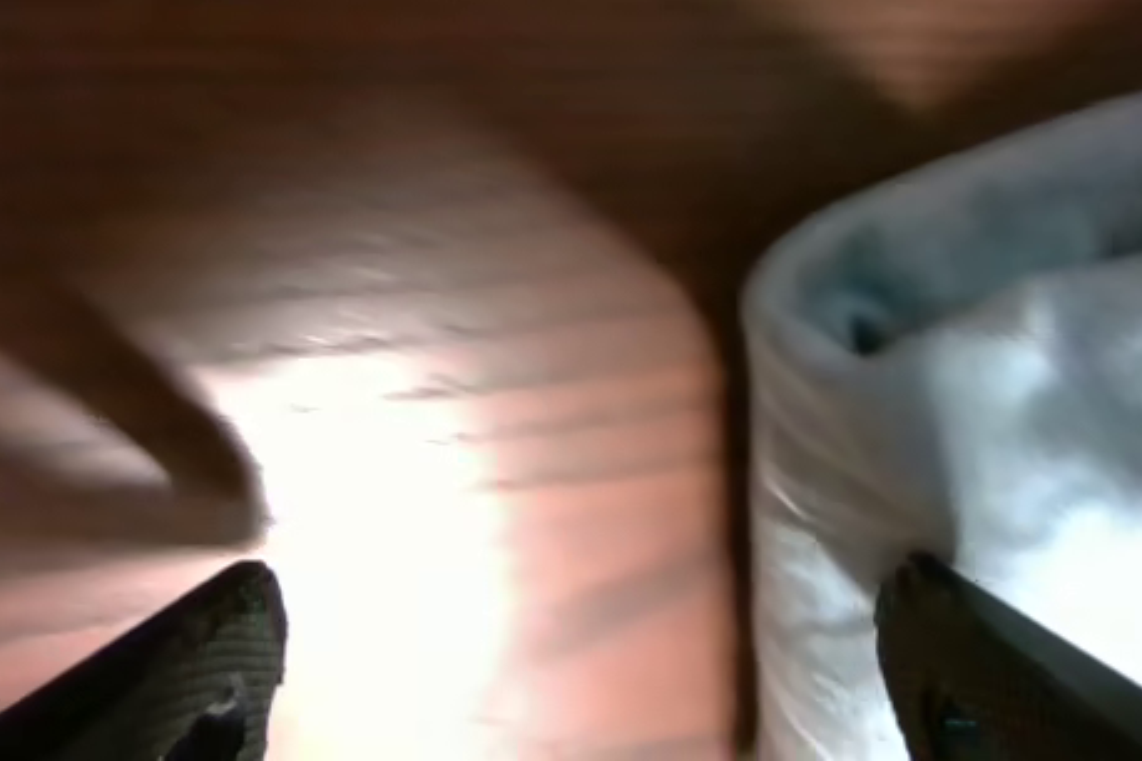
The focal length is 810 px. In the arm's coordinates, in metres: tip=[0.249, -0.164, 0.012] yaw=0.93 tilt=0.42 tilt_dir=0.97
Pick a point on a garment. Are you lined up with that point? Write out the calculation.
Garment: at (1061, 336)
Where the gripper would land: (505, 483)
Error right in the picture: about 0.067 m
Error up in the picture: about 0.024 m
Picture right, in the arm's axes = (cos(yaw), sin(yaw)) = (cos(0.93), sin(0.93)) = (0.598, 0.802)
Picture up, in the arm's axes = (-sin(yaw), cos(yaw)) = (-0.802, 0.598)
Move = error right * picture right + error up * picture up = 0.067 * (0.598, 0.802) + 0.024 * (-0.802, 0.598) = (0.021, 0.068) m
Target = tip + move = (0.249, -0.164) + (0.021, 0.068) = (0.270, -0.096) m
Distance to move = sqrt(0.021^2 + 0.068^2) = 0.071 m
Lined up (within 0.02 m)? 0.071 >= 0.02, so no
